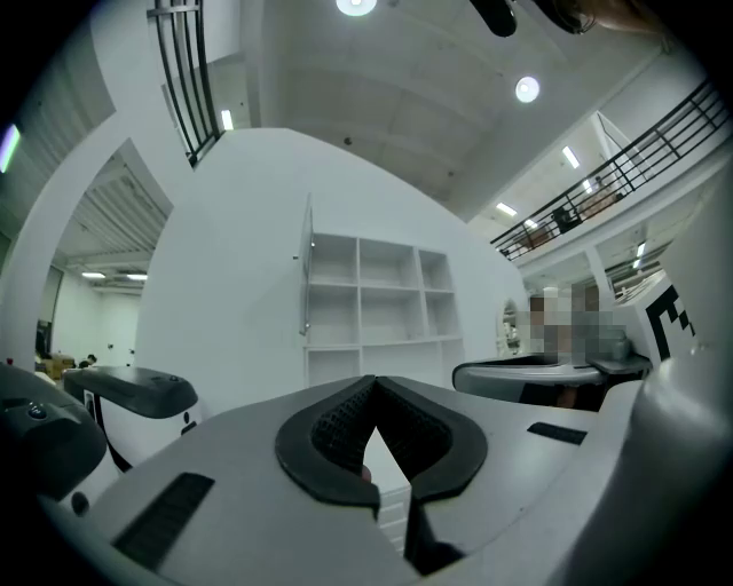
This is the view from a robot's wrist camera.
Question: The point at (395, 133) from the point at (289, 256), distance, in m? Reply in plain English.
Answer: A straight line from the point at (395, 133) to the point at (289, 256) would be 3.607 m long.

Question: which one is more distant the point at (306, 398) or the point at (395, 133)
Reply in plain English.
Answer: From the camera's viewpoint, the farther of the point at (306, 398) and the point at (395, 133) is the point at (395, 133).

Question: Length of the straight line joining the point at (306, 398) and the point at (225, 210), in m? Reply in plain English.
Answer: The straight-line distance between the point at (306, 398) and the point at (225, 210) is 1.546 m.

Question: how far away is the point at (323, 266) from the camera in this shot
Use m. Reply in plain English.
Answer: As far as I can tell, the point at (323, 266) is 1.127 m from the camera.

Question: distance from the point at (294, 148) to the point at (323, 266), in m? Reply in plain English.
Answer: Measured in 3D, the distance from the point at (294, 148) to the point at (323, 266) is 1.401 m.

